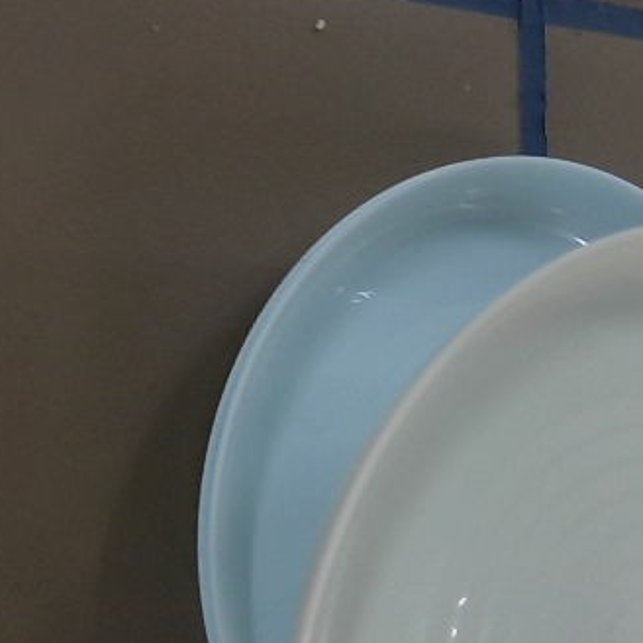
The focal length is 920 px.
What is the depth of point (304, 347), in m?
0.219
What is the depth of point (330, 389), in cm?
22.3
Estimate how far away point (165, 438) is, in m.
0.218
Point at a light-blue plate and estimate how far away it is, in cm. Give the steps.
Position in the image: (349, 385)
Opposite edges: (202, 598), (554, 159)
Span in pixels = sqrt((554 - 202)^2 + (598 - 159)^2) = 563 px
Real span ≈ 13.7 cm
Distance = focal length * real span / span in pixels = 920 * 13.7 / 563 = 22.4 cm
